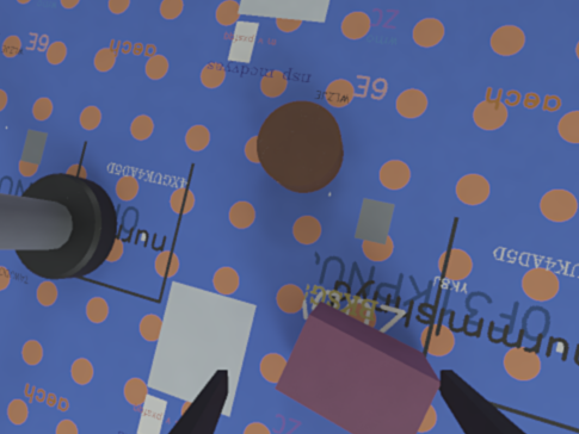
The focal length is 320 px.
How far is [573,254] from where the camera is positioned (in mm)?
200

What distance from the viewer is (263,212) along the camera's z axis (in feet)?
0.826

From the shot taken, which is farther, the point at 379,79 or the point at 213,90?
the point at 213,90

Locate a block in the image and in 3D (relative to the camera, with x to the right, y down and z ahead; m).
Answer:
[359, 379], at (0.040, 0.093, 0.173)

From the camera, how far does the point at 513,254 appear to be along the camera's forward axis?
0.208 meters

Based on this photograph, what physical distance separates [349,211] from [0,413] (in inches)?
14.16

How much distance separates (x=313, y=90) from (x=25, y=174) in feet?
0.910

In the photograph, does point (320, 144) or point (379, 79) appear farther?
point (379, 79)

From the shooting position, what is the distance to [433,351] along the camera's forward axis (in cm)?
21.2

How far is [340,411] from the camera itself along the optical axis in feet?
0.567

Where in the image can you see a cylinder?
(301, 147)

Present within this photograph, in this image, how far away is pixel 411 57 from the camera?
23.9 centimetres

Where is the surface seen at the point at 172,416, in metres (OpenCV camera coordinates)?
(-0.094, 0.162, 0.250)

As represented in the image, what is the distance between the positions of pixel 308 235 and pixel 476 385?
0.511ft

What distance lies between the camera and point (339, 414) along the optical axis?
173 millimetres

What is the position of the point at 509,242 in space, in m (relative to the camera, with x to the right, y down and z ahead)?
(0.151, 0.018, 0.209)

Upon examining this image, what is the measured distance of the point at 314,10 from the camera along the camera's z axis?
0.261 m

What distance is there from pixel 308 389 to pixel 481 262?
5.67 inches
